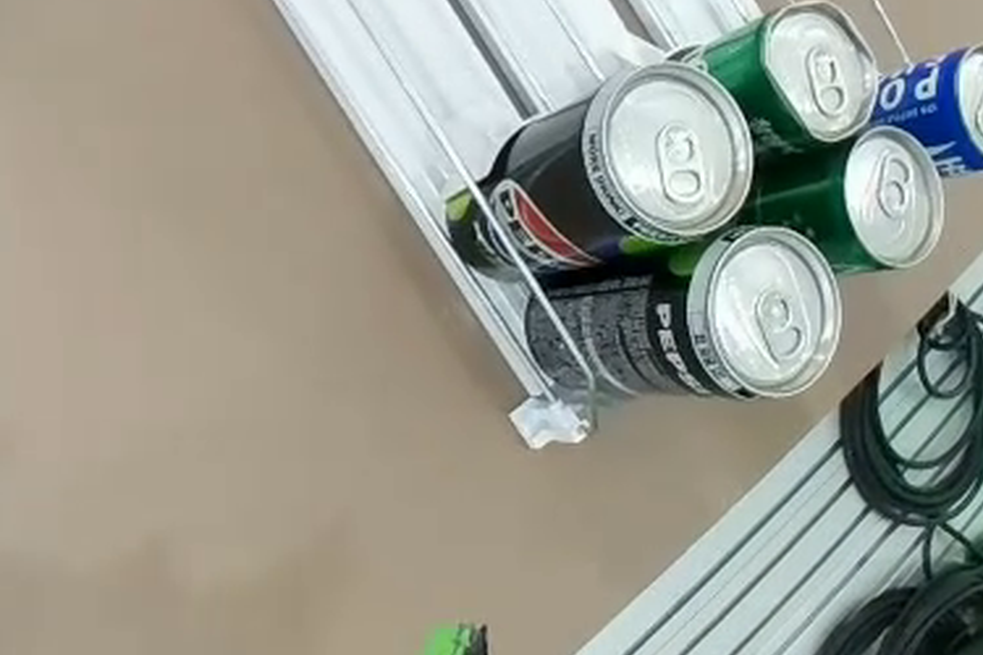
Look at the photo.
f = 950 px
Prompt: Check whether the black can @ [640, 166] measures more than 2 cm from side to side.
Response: Yes

